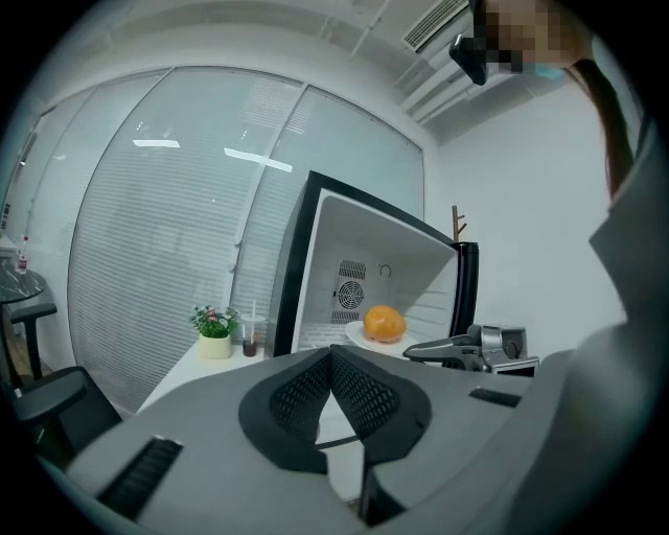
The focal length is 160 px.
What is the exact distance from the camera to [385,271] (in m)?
0.500

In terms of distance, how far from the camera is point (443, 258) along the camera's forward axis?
0.361 meters

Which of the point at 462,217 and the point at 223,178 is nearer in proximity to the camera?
the point at 223,178

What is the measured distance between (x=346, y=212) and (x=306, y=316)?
0.279 metres

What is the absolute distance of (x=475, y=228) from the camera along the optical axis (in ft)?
2.851

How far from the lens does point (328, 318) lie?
420mm

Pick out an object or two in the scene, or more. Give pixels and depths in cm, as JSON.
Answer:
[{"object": "small potted plant", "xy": [215, 329], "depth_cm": 44.3}, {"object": "food", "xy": [385, 322], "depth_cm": 26.7}, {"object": "cup", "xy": [248, 342], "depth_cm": 51.3}]

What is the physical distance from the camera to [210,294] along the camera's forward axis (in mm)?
538

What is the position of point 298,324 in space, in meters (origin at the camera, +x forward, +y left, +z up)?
(0.186, 0.044, -0.071)

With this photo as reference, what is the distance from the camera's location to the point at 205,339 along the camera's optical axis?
0.411 metres

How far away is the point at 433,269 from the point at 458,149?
1502 millimetres

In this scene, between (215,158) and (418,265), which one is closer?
(418,265)

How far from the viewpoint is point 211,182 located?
53.7 cm

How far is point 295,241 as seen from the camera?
0.188 meters

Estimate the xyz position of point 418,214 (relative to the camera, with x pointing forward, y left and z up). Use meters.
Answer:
(1.010, -0.602, 0.372)

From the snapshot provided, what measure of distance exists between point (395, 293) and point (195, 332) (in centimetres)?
79.8

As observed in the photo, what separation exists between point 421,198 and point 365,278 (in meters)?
0.975

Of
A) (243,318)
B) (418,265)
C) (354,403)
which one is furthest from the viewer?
(243,318)
